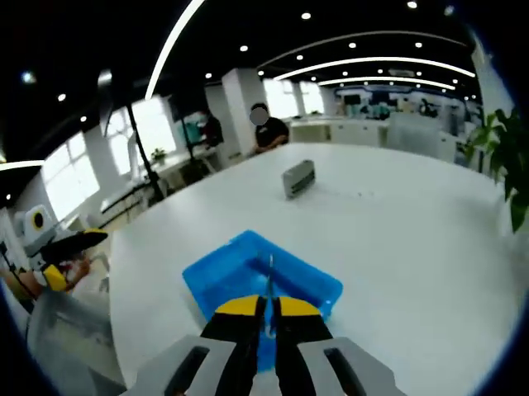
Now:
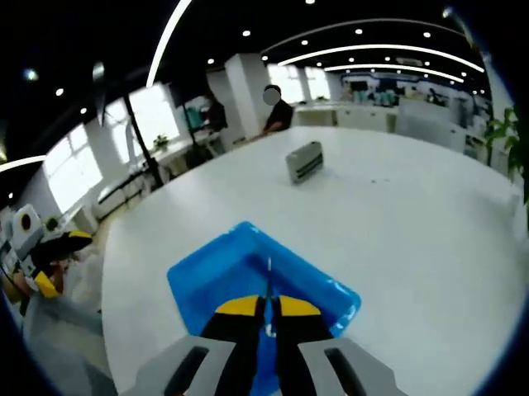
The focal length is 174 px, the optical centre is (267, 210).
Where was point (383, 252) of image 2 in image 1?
[368, 253]
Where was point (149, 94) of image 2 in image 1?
[147, 106]
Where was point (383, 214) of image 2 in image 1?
[369, 223]
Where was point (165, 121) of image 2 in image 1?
[163, 135]
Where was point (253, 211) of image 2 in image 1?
[253, 223]
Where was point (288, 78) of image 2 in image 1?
[283, 93]
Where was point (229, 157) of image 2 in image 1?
[227, 173]
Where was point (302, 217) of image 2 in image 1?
[297, 227]
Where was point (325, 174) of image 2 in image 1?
[317, 189]
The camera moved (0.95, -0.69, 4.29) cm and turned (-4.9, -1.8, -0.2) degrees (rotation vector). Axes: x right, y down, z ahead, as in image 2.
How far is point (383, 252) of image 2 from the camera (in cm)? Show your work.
Match in image 1: (368, 253)
Lens distortion: too large to triangulate
Estimated depth ≈ 19.0 cm
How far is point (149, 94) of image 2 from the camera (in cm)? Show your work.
Match in image 1: (147, 106)
Lens distortion: too large to triangulate
Estimated depth ≈ 255.4 cm
